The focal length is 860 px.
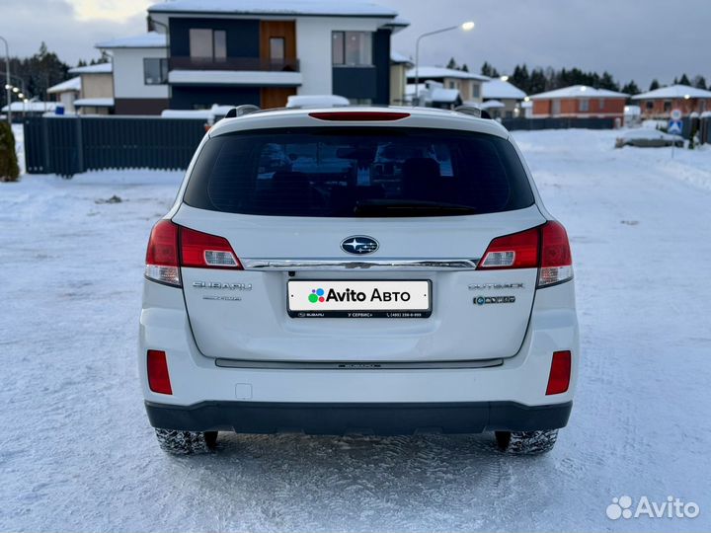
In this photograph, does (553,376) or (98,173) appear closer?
(553,376)

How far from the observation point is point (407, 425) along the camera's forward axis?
353 centimetres

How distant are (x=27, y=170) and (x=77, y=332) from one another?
1859 cm

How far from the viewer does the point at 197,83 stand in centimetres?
4441

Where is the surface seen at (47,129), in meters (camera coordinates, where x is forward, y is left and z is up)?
(23.94, 8.60, 3.82)

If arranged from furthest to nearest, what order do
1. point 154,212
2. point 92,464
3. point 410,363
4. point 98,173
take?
1. point 98,173
2. point 154,212
3. point 92,464
4. point 410,363

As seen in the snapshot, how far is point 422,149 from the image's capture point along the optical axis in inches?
147

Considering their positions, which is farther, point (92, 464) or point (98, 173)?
point (98, 173)

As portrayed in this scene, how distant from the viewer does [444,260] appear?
3453 mm

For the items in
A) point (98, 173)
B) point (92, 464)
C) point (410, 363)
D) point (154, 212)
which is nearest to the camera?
point (410, 363)

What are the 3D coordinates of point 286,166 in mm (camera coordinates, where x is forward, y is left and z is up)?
(3781, 303, 443)

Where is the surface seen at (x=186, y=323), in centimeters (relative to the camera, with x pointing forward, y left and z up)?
(358, 71, -24)

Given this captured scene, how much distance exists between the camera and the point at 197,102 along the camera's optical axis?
4581cm

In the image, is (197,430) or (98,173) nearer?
(197,430)

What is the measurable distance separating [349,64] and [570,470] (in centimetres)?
4281

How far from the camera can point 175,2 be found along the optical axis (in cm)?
4422

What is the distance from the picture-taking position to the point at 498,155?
379cm

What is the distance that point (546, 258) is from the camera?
11.9ft

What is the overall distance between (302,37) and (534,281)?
1710 inches

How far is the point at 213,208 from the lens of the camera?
143 inches

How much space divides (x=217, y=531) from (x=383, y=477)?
2.97ft

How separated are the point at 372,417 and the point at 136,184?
21.4 meters

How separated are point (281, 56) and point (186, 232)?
43.8 metres
